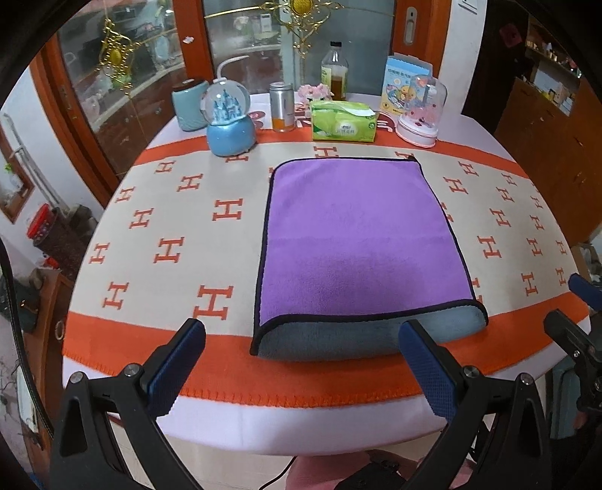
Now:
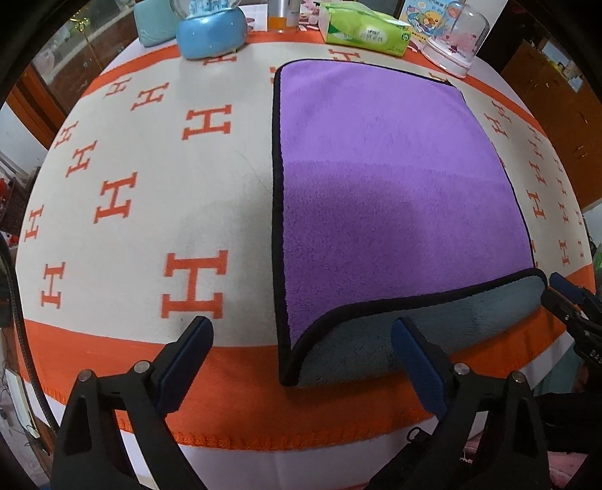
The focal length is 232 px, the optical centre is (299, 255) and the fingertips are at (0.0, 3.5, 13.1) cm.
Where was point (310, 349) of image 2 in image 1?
[265, 333]
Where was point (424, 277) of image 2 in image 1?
[346, 305]
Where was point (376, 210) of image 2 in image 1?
[318, 266]
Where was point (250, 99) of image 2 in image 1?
[254, 194]
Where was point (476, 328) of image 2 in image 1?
[391, 340]
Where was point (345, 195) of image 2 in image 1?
[300, 258]
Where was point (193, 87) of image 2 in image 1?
[219, 180]
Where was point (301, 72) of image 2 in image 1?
[289, 172]
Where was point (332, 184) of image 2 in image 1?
[293, 252]
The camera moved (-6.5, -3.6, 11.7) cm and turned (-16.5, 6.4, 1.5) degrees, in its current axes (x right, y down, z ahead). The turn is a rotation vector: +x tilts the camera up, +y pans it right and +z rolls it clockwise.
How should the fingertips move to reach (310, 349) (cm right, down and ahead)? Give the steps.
Match in image 1: (265, 333)
Lens distortion: small
With the camera's turn undone = (265, 333) rotated by (16.5, -6.4, -1.5) degrees = (242, 265)
Shift in y = 265 − 349 = -84 px
Pixels from centre = 265 − 255 = 10 px
Depth = (focal length × move down − pixels from centre × move ahead) ÷ shift = (232 × (-3.6) − 10 × 11.7) ÷ (-84) = (-835.2 − 117) ÷ (-84) = -952.2 ÷ (-84) = 11.3 cm
Right of the camera ≈ 0.5 cm
Down from the camera ≈ 4.9 cm
From the fingertips = (right, down, depth) − fingertips = (0.5, 4.9, 11.3) − (0.0, 3.5, 13.1) = (0.5, 1.4, -1.8) cm
Between the fingers? yes
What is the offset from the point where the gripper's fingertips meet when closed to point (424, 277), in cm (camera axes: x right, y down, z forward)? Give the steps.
Match in image 1: (346, 305)
Lens distortion: too large to triangulate
Depth ≈ 15.0 cm
Right of the camera ≈ 9.0 cm
Down from the camera ≈ 1.6 cm
From the fingertips = (right, down, depth) − fingertips = (9.0, 1.6, 15.0) − (0.0, 3.5, 13.1) = (9.0, -1.9, 1.9) cm
Between the fingers? no
